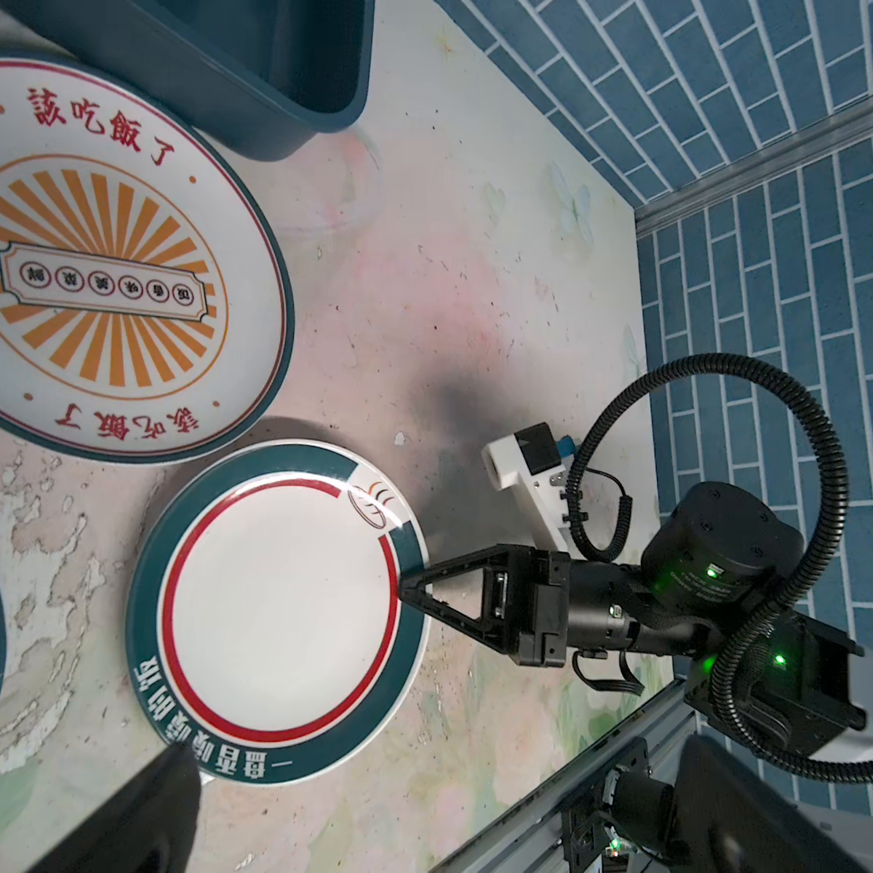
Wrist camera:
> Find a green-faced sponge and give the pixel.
I don't see a green-faced sponge.
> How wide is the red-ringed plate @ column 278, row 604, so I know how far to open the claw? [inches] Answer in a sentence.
The red-ringed plate @ column 278, row 604 is roughly 6.7 inches across.
